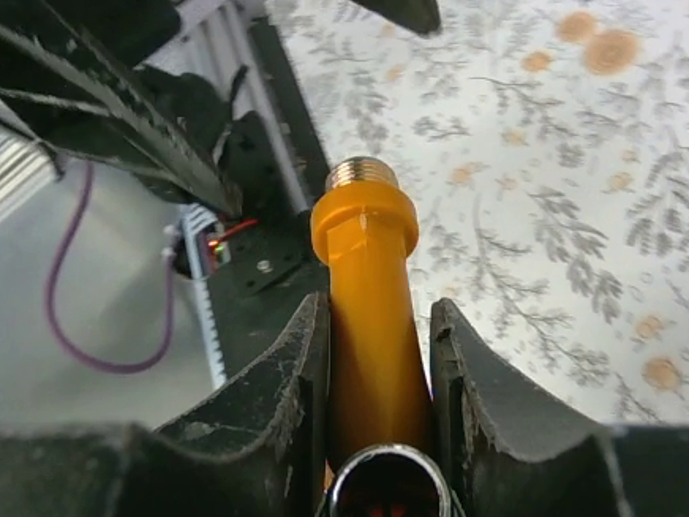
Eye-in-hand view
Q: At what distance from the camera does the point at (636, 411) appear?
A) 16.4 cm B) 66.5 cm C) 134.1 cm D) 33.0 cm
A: D)
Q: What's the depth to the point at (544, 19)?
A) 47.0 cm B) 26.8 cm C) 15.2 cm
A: A)
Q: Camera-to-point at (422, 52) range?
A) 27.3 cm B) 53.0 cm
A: B)
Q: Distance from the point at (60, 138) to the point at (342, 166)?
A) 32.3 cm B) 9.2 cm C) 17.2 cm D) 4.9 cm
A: B)
